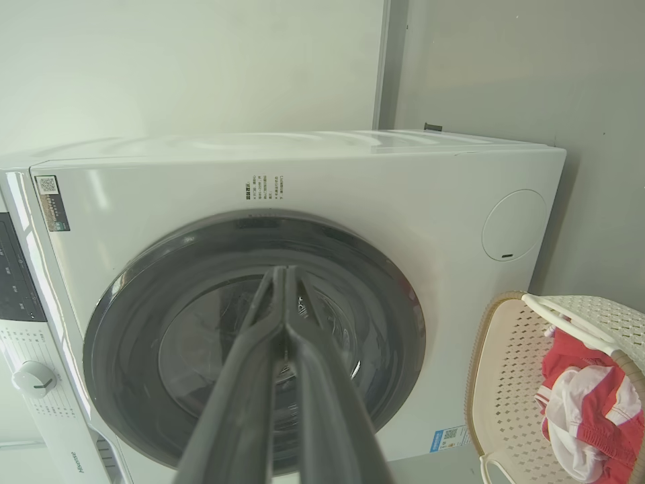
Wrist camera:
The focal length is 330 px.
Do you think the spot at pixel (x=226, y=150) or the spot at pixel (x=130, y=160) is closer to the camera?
spot at pixel (x=130, y=160)
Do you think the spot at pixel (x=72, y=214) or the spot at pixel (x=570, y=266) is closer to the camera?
spot at pixel (x=72, y=214)
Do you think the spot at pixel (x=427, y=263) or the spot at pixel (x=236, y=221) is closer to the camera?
spot at pixel (x=236, y=221)
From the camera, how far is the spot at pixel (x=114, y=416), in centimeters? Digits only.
44.1
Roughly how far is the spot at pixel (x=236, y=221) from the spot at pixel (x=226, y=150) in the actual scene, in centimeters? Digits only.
11.8
